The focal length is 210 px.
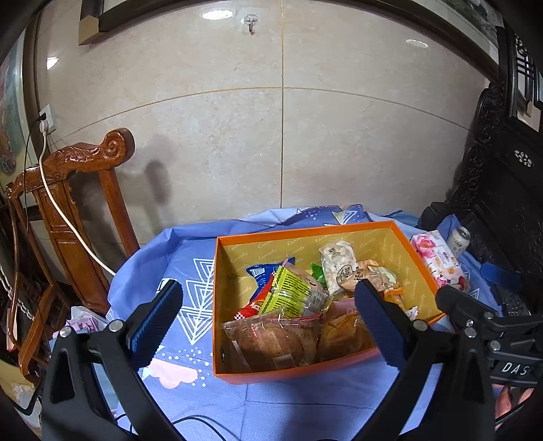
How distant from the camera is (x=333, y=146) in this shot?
40.3 cm

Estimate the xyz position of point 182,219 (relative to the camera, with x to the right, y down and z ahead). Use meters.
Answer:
(-0.230, -0.010, 0.522)

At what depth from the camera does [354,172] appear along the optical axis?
442mm

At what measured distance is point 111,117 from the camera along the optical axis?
0.33 metres

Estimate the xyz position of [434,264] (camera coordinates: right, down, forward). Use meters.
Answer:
(0.333, 0.084, 0.317)

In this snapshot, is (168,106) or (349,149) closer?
(168,106)

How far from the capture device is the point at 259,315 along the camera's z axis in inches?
9.47

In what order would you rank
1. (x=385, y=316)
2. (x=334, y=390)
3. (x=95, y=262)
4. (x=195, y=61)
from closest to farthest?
(x=385, y=316)
(x=334, y=390)
(x=195, y=61)
(x=95, y=262)

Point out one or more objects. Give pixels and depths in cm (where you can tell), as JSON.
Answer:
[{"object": "tiled wall", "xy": [305, 136], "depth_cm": 39.0}, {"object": "carved wooden chair", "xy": [71, 205]}]

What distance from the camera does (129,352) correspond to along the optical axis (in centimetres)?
5.3

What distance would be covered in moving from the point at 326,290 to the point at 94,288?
0.62 meters

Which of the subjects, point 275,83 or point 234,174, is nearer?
point 275,83

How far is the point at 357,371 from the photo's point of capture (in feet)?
0.83

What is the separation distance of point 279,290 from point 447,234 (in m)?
0.49

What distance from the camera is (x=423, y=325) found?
0.06 m

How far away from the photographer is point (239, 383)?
23.3 cm

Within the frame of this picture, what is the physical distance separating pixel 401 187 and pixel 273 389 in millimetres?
533

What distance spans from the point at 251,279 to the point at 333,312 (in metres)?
0.18
